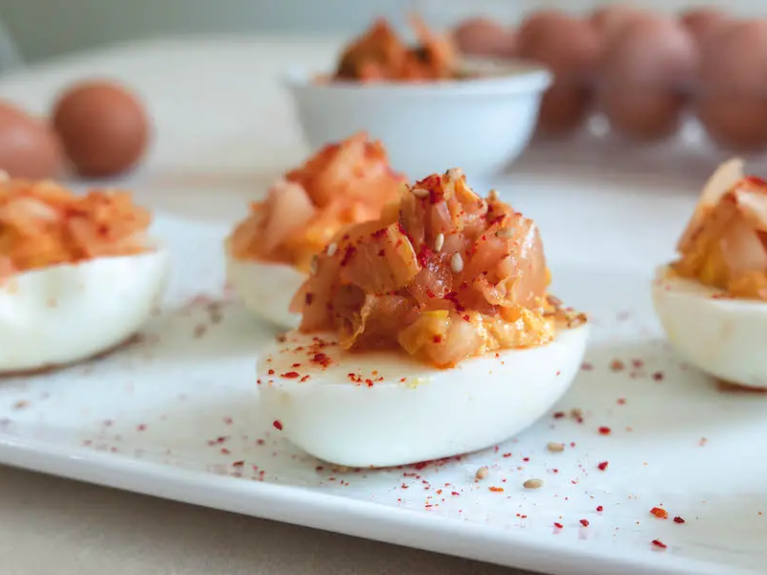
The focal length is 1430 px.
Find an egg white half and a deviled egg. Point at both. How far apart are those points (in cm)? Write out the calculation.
Egg white half: at (411, 399), depth ≈ 24.8 cm
Deviled egg: at (422, 333), depth ≈ 25.1 cm
Offset across the image ≈ 1.1 cm
Depth offset = 25.1 − 24.8 = 0.3 cm
Total distance = √(offset across the image² + depth offset²) = √(1.1² + 0.3²) = 1.1 cm
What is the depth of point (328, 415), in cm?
24.7
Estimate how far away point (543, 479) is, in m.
0.25
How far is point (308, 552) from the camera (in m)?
0.24
